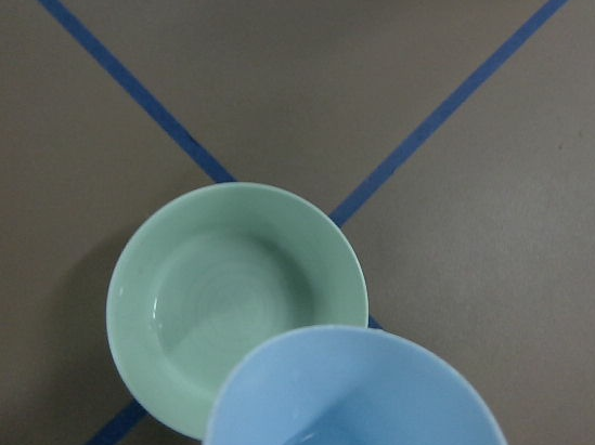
- Based on this photo, what's the distance between pixel (x=558, y=369) and pixel (x=576, y=437)? I need it in metres. Reply in plain English.
- approx 0.038 m
- what is distance between pixel (x=149, y=34) and pixel (x=42, y=329)
I need it in metres. Reply in plain English.
- Around 0.183 m.
- Estimate, in the real 3D scene, the distance from pixel (x=318, y=348) to pixel (x=155, y=195). I need it in metres. Reply in plain English.
- Around 0.167 m.
- What distance separates pixel (x=155, y=195) from the camera? I need it in metres. Reply in plain English.
- I'd estimate 0.282 m.
- Would pixel (x=149, y=34) be more than 0.5 m from the camera in this shot?
- No.
- Please tell me the depth of pixel (x=42, y=329) as seen from the camera. I need it in metres. Reply in plain English.
- The depth is 0.255 m.
- Can you tell if pixel (x=377, y=197) is more than 0.7 m away from the camera?
- No.
- How much distance separates the camera from pixel (x=318, y=348)? I need it in metres. Reply in plain English.
- The depth is 0.149 m.
